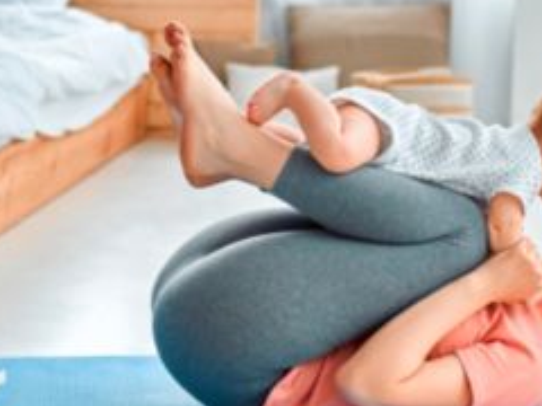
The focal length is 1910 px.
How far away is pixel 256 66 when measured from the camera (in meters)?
7.00

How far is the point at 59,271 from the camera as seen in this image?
15.1 ft

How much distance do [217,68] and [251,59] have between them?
130 mm

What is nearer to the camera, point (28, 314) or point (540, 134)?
point (540, 134)

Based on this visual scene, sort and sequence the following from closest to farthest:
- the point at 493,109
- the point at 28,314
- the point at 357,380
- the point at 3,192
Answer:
the point at 357,380 → the point at 28,314 → the point at 3,192 → the point at 493,109

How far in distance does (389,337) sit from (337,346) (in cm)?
11

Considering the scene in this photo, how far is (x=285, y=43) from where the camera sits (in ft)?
24.6

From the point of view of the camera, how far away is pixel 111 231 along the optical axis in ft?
16.9

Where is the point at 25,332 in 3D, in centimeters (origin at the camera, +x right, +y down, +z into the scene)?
(-51, 27, 398)

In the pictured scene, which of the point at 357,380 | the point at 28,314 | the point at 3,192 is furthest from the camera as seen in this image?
the point at 3,192

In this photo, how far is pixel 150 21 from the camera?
709 centimetres

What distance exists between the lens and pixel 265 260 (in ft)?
10.1

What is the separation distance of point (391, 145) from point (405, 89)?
3.58 meters

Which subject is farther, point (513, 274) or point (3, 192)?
point (3, 192)

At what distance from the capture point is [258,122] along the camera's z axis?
3062 millimetres

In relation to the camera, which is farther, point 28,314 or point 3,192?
point 3,192

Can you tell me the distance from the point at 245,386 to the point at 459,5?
172 inches

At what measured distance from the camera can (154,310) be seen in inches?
127

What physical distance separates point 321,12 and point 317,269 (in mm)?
4376

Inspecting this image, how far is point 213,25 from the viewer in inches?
281

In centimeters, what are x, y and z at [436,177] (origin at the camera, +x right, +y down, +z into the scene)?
(27, -4, 315)

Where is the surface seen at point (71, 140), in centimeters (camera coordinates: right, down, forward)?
(-60, -19, 574)

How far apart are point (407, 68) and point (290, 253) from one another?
418 centimetres
